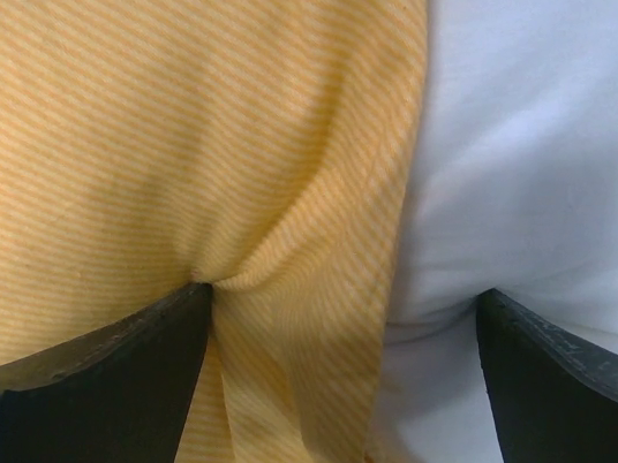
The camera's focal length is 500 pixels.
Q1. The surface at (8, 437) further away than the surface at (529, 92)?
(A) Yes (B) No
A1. B

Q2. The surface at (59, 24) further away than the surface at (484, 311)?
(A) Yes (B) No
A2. B

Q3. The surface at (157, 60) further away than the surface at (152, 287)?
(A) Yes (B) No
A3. B

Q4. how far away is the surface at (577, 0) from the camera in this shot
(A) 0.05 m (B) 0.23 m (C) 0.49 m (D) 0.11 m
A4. D

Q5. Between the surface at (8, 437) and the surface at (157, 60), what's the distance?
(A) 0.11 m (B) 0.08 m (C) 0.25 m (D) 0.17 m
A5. B

